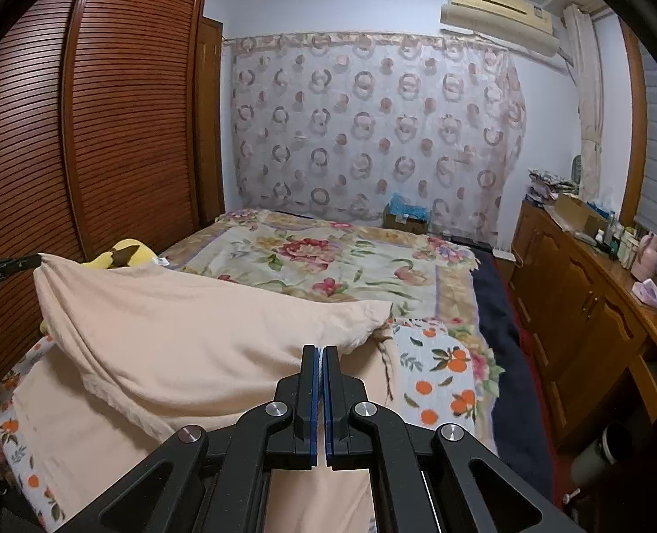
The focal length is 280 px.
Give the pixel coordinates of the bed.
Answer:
(411,265)

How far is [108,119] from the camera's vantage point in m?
0.699

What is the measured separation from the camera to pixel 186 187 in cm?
128.3

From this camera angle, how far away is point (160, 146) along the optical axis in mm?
1024

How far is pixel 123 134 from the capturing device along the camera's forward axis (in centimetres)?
80.1

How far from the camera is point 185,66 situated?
974 mm

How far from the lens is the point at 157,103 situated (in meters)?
0.918

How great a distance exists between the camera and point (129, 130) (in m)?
0.822
